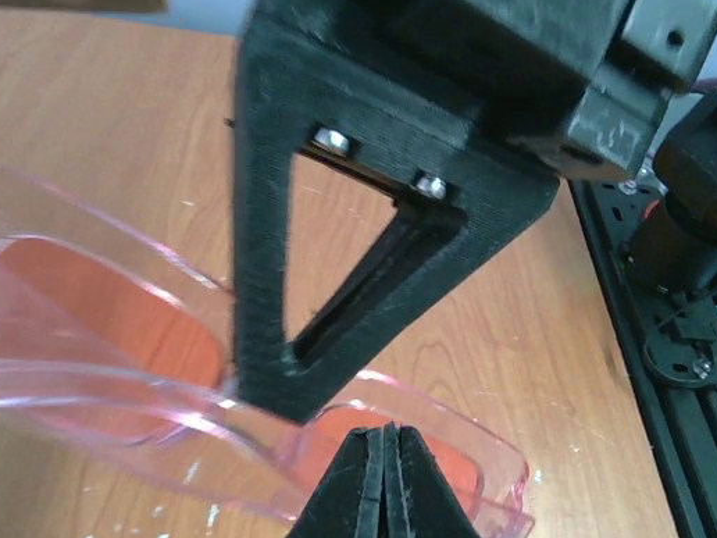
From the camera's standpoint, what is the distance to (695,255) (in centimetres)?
36.3

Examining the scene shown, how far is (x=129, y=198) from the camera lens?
400 millimetres

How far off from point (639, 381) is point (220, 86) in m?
0.42

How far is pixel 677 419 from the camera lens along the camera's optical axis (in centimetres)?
34.2

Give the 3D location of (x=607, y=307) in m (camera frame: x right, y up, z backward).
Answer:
(0.187, -0.029, -0.400)

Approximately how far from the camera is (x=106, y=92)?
47.0cm

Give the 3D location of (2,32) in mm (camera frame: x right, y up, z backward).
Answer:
(-328, 217, -503)

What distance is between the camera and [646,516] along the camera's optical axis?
0.996 feet

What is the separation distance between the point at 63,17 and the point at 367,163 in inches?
22.39

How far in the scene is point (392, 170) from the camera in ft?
0.34

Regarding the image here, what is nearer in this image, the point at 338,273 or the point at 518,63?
the point at 518,63

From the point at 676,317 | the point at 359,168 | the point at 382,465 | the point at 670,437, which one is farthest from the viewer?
the point at 676,317

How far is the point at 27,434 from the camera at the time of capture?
28.7cm

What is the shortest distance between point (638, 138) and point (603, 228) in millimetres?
389

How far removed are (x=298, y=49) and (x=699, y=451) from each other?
1.179 ft

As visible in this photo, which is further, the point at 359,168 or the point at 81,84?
the point at 81,84

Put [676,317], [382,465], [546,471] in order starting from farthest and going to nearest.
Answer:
[676,317]
[546,471]
[382,465]

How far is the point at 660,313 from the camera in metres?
0.39

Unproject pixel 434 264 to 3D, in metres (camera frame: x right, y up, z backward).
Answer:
(0.016, 0.001, -0.113)

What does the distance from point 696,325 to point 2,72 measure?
1.940 ft

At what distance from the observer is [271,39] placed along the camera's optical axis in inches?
3.57

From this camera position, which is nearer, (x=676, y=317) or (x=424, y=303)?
(x=424, y=303)

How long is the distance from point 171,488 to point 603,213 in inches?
14.99
